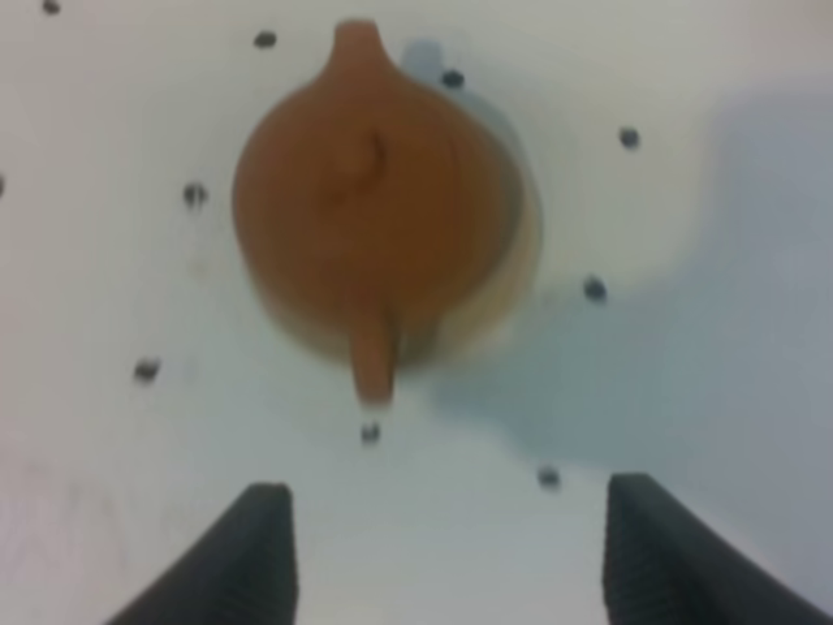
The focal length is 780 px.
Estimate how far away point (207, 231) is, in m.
0.305
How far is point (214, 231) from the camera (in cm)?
30.4
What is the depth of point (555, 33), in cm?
31.0
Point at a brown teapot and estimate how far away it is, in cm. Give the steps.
Location: (371, 214)
Endpoints: (259, 125), (469, 291)
Span in the image = sqrt((469 - 259)**2 + (291 - 125)**2) = 268 px
True span ~ 8.5 cm
Distance from the camera = focal length * true span / span in the image = 780 * 8.5 / 268 = 24.7 cm
